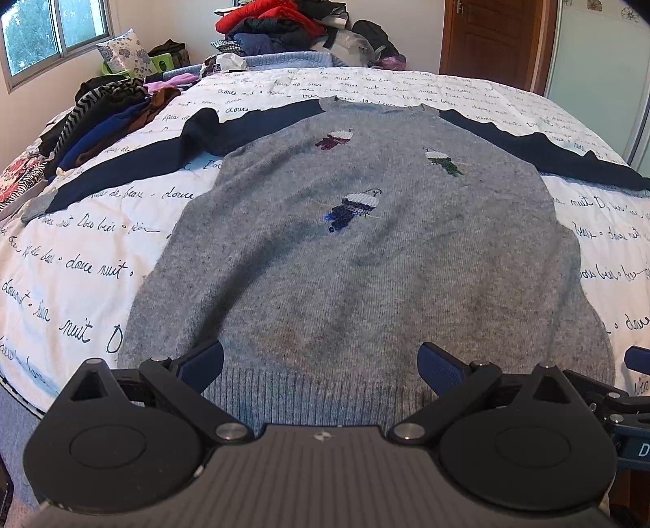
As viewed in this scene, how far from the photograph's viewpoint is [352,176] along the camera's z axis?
1.029ft

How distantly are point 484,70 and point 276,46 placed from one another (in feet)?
5.760

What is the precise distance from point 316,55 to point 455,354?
1184 mm

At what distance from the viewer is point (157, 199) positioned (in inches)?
12.57

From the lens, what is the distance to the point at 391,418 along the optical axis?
0.152m

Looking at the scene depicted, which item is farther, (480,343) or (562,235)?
(562,235)

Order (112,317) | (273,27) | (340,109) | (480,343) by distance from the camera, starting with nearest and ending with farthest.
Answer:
(480,343)
(112,317)
(340,109)
(273,27)

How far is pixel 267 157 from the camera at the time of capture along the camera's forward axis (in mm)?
330

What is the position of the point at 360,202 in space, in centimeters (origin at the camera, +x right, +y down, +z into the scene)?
(3.7, -6.6, 28.4)

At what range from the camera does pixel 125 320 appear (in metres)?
0.202

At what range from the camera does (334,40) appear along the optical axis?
1.647m

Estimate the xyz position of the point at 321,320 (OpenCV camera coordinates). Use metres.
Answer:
(0.000, 0.032, 0.195)

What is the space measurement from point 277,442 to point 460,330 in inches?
6.41

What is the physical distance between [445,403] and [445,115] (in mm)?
521

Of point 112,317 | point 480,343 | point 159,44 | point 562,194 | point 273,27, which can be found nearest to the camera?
point 480,343

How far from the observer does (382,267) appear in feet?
0.743

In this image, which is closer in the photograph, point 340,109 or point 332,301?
point 332,301

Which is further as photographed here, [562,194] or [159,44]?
[159,44]

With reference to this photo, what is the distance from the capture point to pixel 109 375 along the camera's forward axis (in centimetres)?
7.2

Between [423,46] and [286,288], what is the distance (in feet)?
8.756

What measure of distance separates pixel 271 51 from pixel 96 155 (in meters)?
1.485

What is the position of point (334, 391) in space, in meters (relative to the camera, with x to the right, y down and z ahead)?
(0.007, 0.069, 0.164)

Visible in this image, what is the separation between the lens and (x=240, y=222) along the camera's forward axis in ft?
0.914
